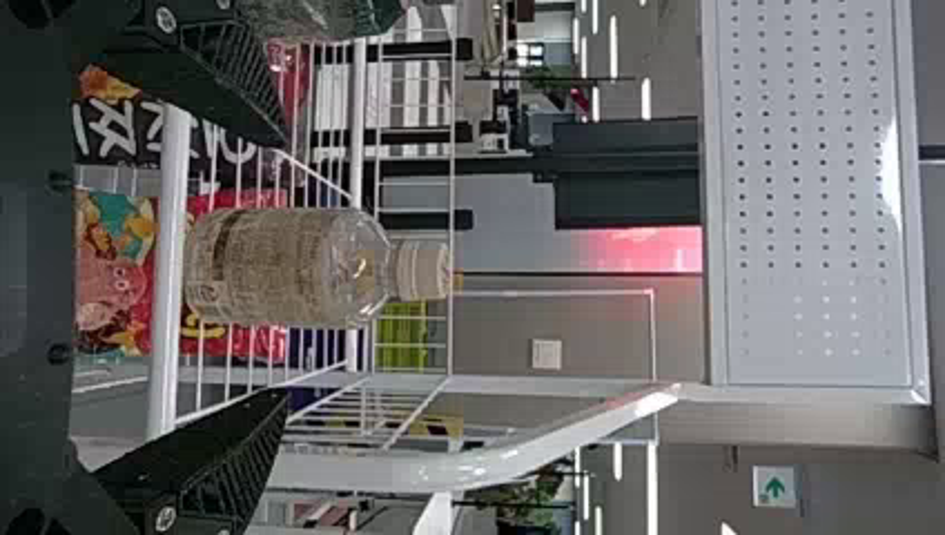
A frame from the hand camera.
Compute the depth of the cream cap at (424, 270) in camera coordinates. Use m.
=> 0.237 m.
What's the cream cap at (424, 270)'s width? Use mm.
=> 25 mm.
